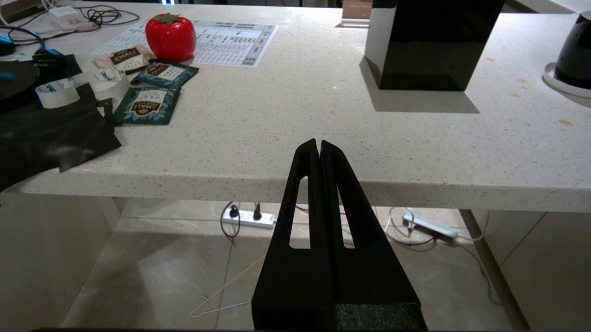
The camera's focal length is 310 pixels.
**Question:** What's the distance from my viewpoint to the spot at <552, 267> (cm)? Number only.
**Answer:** 89.3

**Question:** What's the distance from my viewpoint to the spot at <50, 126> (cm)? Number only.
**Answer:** 37.8

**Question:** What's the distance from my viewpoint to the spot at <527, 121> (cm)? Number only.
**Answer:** 42.9

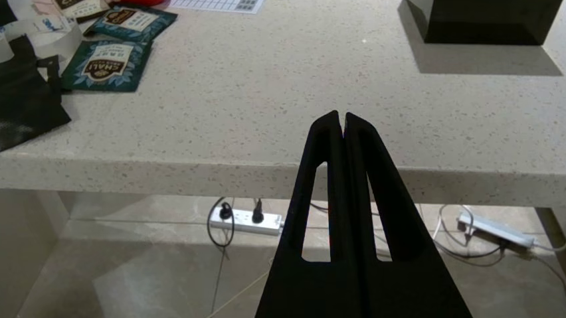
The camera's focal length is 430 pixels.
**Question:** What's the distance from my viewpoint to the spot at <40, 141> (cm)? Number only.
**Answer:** 36.4

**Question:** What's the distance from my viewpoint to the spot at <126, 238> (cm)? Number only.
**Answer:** 135.8

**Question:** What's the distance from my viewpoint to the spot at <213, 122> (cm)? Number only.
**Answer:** 37.7

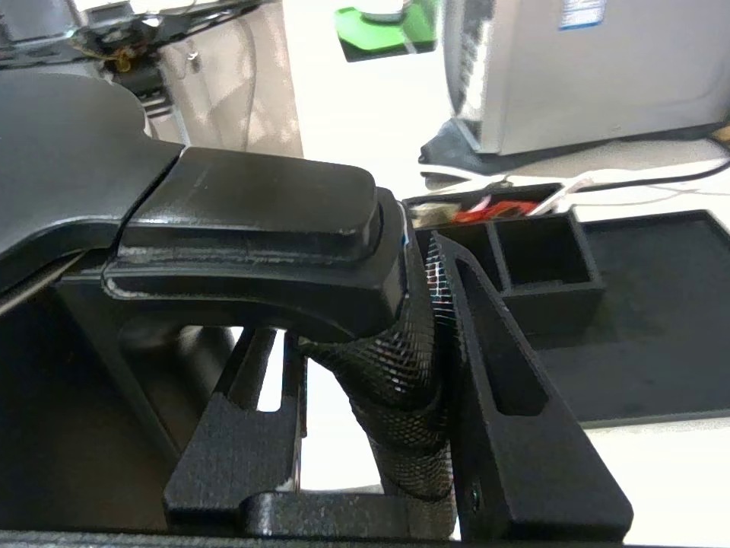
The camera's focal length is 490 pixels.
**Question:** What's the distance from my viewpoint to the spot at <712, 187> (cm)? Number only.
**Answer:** 62.5

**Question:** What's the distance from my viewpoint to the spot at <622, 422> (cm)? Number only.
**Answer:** 41.1

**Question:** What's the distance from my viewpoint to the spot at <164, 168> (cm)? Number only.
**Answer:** 9.0

